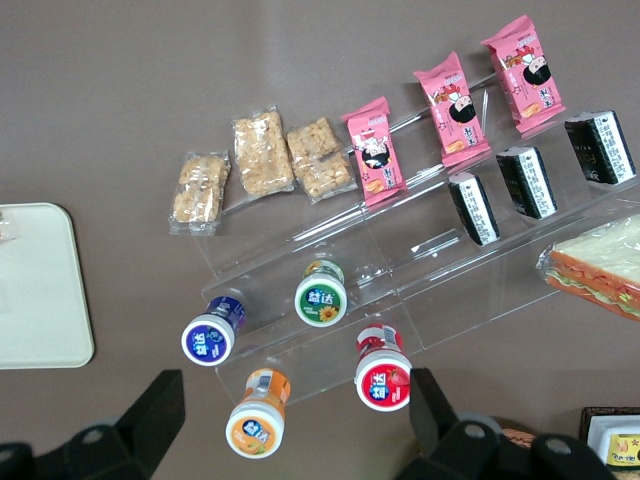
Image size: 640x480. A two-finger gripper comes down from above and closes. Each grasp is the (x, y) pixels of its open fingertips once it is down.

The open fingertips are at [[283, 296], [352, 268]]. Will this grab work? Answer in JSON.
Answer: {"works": true}

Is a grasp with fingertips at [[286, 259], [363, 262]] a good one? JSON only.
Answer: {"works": false, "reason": "slips"}

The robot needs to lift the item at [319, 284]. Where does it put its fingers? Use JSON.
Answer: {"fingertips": [[289, 287], [354, 298]]}

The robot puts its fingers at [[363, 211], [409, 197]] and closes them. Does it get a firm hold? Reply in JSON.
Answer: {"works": false, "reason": "finger_hits_object"}

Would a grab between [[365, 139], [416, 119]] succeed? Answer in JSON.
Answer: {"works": false, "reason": "finger_hits_object"}

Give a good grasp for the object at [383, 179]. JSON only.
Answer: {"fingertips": [[349, 168], [399, 147]]}

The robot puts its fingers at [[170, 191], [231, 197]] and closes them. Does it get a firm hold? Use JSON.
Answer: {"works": true}

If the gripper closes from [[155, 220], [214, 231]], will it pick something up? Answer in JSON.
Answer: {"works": false, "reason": "finger_hits_object"}

